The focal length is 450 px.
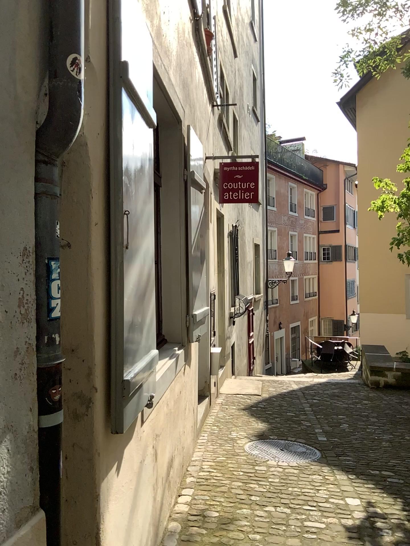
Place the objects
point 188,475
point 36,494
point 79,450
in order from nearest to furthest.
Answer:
point 36,494 → point 79,450 → point 188,475

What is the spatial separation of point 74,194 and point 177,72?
7.70 ft

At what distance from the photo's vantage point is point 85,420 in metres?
1.63

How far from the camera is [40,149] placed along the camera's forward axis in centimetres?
133

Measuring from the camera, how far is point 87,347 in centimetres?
164

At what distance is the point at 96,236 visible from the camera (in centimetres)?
165

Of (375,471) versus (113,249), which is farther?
(375,471)

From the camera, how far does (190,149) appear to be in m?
3.69

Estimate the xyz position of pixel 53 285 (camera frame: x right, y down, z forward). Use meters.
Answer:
(-0.46, 0.04, 1.36)

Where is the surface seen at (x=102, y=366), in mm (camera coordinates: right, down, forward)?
(-382, 353, 1680)

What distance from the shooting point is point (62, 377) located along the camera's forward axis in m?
1.55

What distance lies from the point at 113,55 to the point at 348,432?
4.31 m

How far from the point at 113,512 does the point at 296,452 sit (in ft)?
8.86

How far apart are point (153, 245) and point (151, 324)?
576mm

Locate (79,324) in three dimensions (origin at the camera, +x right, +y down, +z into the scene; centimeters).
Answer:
(-45, 19, 162)

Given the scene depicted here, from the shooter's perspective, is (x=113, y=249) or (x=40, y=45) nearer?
(x=40, y=45)

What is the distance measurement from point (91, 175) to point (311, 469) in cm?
314

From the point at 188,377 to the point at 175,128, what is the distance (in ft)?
6.55

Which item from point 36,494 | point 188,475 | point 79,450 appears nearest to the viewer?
point 36,494

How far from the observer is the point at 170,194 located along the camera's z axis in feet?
11.5

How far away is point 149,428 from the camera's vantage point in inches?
91.0

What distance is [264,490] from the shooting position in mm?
3295
